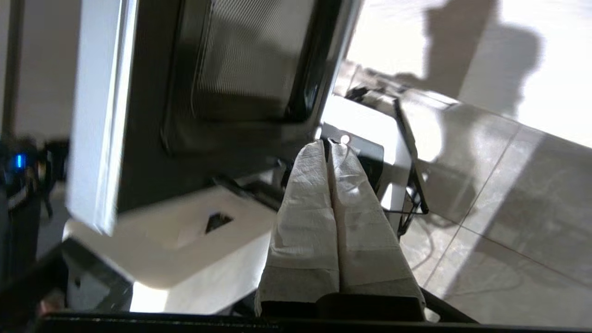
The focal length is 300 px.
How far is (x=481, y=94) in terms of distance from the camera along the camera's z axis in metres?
0.31

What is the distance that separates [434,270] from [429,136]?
1.753 feet

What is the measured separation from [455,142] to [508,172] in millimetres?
197

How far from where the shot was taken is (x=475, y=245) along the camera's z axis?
1.08m

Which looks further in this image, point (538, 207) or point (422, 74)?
point (538, 207)

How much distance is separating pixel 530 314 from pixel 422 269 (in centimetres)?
38.2

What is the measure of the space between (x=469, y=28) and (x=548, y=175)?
92.4 cm

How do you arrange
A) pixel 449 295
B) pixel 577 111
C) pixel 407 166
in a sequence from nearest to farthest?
pixel 577 111 → pixel 407 166 → pixel 449 295

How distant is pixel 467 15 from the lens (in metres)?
0.30

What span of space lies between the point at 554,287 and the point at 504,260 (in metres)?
0.17

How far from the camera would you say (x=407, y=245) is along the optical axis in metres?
1.18

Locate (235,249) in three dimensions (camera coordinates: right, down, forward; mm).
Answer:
(-73, 96, 350)

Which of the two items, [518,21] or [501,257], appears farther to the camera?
[501,257]

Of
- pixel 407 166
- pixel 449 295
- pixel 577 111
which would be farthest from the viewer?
pixel 449 295

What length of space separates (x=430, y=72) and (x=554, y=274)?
1.11m

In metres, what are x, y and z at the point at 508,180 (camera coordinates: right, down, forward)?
(0.716, 0.040, 0.993)

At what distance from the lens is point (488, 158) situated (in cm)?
100.2

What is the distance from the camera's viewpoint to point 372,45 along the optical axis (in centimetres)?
33.9

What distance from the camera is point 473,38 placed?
29.9 cm

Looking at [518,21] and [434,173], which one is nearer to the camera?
[518,21]

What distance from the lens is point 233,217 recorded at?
40.0 cm

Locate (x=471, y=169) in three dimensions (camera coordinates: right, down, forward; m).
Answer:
(0.610, 0.003, 1.029)

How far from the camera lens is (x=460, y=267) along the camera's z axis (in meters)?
1.12
